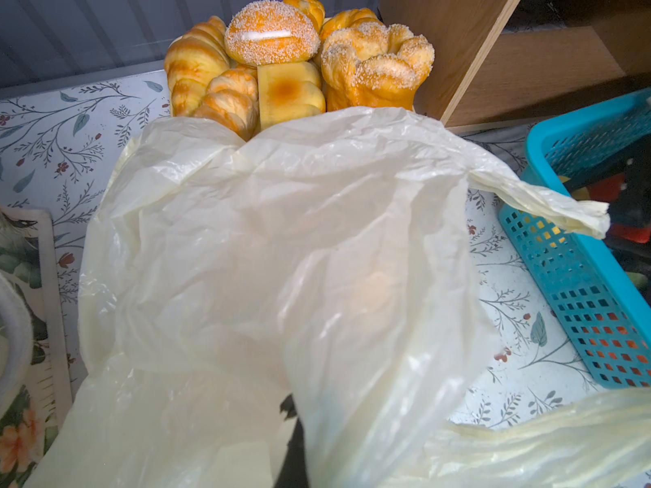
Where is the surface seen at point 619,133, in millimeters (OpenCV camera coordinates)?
(310, -109, 297)

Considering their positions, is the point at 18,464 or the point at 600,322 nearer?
the point at 18,464

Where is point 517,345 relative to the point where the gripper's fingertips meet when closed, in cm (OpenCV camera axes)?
(20.0, 4.6, 19.2)

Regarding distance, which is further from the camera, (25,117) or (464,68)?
(25,117)

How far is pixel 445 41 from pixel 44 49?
504mm

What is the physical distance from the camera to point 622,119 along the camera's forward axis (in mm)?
276

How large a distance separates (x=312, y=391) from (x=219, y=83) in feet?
1.101

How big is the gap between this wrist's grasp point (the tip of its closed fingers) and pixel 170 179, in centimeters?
13.9

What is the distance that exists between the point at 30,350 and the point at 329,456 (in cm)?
24.0

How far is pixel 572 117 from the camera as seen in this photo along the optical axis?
0.254m

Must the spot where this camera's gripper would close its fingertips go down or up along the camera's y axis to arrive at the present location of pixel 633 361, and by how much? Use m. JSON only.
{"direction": "down", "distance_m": 0.036}

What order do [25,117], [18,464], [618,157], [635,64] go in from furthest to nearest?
[635,64] → [25,117] → [618,157] → [18,464]

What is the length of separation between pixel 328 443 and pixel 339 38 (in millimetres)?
348

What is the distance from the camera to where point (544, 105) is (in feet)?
1.230

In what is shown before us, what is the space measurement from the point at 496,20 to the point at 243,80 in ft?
0.833

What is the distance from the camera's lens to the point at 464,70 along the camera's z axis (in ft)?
0.908

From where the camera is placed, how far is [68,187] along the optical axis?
307mm

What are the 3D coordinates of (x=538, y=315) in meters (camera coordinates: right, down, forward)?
(0.226, 0.071, 0.298)

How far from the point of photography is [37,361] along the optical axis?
0.234 m

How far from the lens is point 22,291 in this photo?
23.7cm

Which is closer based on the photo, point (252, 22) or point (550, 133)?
point (550, 133)

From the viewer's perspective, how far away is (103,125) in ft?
1.109

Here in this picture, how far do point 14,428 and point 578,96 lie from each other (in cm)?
67.6

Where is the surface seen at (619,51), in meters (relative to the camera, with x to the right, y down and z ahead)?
(0.424, -0.260, 0.408)

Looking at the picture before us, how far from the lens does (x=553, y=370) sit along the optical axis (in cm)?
28.0

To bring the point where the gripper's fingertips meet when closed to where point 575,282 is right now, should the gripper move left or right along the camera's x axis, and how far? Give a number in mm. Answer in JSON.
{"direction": "right", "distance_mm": 226}

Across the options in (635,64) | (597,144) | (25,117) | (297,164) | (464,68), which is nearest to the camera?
(297,164)
